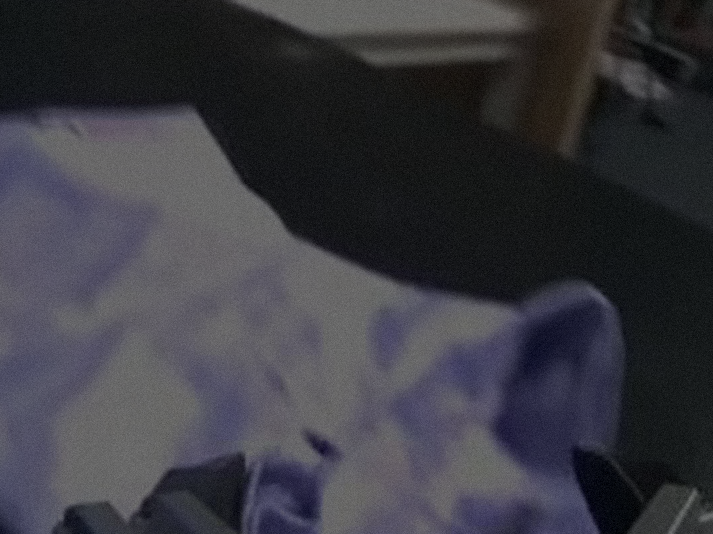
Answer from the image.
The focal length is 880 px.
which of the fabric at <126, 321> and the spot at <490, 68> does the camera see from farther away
spot at <490, 68>
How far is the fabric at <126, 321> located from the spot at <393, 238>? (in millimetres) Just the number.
203
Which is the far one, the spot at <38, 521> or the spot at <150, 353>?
spot at <150, 353>
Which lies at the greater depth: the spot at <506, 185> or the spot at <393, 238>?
spot at <506, 185>
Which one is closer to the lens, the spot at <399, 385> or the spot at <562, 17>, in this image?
spot at <399, 385>
